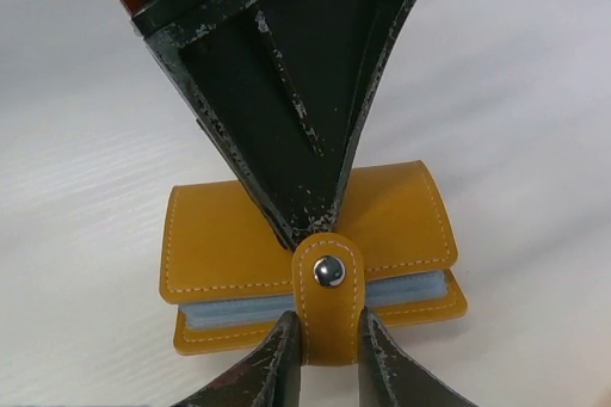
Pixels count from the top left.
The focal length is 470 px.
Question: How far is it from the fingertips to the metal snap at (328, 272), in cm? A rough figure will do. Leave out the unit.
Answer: 2

